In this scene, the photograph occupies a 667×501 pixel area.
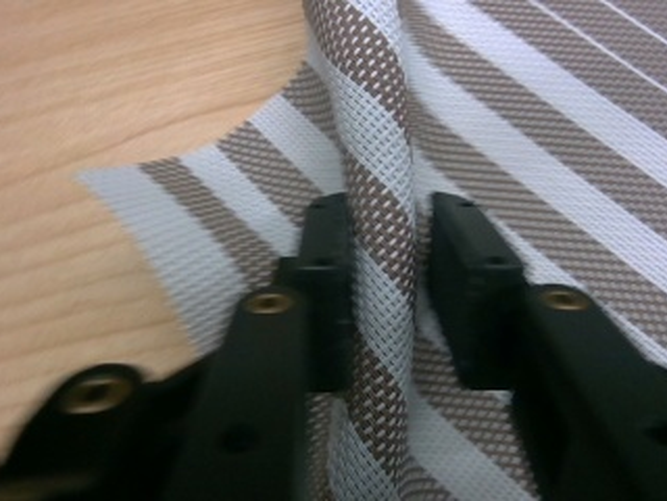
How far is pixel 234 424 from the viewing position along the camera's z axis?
53 millimetres

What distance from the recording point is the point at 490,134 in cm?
13.2

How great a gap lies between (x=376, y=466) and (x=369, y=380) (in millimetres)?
18

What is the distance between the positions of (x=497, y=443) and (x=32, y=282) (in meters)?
0.131

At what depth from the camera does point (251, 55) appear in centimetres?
14.1

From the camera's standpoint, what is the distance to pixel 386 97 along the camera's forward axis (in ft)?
0.336

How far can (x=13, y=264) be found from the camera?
0.133 metres

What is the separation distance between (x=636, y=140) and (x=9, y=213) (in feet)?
0.608

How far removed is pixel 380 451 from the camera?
0.094m

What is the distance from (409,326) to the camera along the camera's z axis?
0.099 meters

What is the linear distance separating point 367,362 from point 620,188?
0.091 meters

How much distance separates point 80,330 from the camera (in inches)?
5.03

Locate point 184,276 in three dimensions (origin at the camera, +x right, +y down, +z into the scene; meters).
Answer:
(-0.040, 0.007, 0.125)

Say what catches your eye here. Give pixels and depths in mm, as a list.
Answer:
- mat (597, 134): 130 mm

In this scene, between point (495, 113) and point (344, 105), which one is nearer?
point (344, 105)

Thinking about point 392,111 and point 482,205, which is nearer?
point 392,111

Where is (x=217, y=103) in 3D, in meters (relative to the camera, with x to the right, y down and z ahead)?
(-0.035, -0.044, 0.139)
